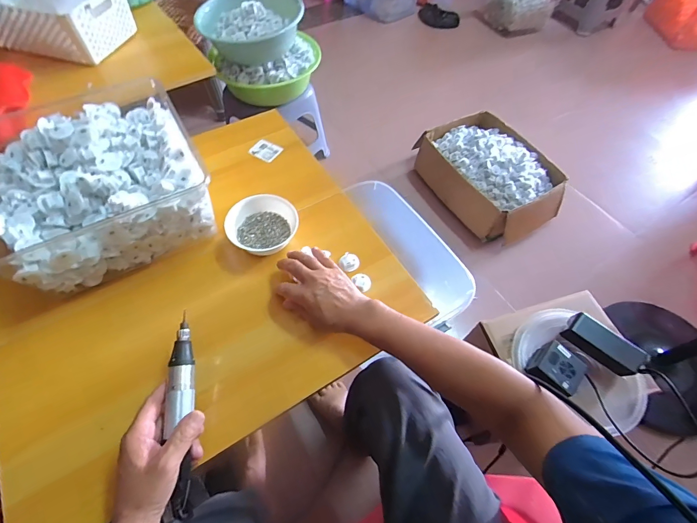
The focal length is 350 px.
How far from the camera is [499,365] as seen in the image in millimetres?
400

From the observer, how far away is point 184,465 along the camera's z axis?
40.4cm

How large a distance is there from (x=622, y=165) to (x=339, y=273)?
1775 millimetres

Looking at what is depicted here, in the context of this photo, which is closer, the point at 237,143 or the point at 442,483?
the point at 442,483

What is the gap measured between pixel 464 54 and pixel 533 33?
42.8cm

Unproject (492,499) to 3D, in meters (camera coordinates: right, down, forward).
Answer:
(0.190, 0.315, 0.462)

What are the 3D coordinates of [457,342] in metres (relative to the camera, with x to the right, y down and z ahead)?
(0.135, 0.100, 0.430)

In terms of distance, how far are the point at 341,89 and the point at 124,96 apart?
210.5cm

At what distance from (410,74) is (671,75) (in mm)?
1470

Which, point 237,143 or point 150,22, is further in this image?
point 150,22

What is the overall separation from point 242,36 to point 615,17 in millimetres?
1738

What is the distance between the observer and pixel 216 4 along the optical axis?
0.939 meters

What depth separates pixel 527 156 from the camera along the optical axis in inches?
45.12

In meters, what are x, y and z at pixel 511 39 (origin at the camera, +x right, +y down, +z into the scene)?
(0.850, -1.156, 1.818)

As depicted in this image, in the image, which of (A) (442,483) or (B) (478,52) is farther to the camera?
(B) (478,52)

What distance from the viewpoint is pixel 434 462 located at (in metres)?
0.458

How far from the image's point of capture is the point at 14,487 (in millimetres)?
424

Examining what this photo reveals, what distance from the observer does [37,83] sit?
0.709 meters

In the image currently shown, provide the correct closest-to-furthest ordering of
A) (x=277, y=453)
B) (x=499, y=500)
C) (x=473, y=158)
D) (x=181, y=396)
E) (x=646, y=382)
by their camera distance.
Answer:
1. (x=181, y=396)
2. (x=499, y=500)
3. (x=646, y=382)
4. (x=277, y=453)
5. (x=473, y=158)

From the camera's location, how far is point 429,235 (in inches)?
37.82

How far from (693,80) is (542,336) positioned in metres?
1.169

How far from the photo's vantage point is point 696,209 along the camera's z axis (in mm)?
1299

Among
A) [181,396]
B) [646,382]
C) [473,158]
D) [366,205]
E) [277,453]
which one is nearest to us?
[181,396]
